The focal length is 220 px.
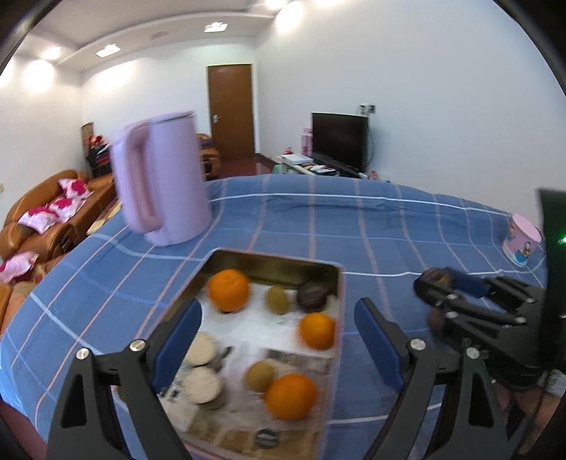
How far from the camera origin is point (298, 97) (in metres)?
2.285

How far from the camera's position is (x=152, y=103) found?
286.2 cm

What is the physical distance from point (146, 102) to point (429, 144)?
4.248 meters

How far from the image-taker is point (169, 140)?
0.261 metres

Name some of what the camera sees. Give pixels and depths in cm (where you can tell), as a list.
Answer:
- dark fruit [437, 275]: 15.7 cm
- tall lilac kettle [163, 177]: 28.1 cm
- blue checked tablecloth [371, 226]: 35.6 cm
- tray [338, 280]: 21.2 cm
- small pink cup [522, 241]

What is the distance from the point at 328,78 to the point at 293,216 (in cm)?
208.0

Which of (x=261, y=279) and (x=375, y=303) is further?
(x=261, y=279)

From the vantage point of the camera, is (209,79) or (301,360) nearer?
(301,360)

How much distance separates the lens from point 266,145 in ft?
12.246

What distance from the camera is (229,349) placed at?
0.608 feet

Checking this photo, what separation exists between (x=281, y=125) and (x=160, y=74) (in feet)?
8.454

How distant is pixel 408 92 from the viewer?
3.220 ft

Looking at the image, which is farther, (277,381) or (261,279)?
(261,279)

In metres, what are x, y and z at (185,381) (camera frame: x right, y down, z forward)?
(-0.069, 0.106, 0.128)

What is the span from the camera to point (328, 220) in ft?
1.220

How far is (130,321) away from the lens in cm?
20.0

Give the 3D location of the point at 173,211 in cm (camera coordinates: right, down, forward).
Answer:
(-16.6, -4.9, 31.6)

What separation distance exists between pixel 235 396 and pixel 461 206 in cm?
52.8
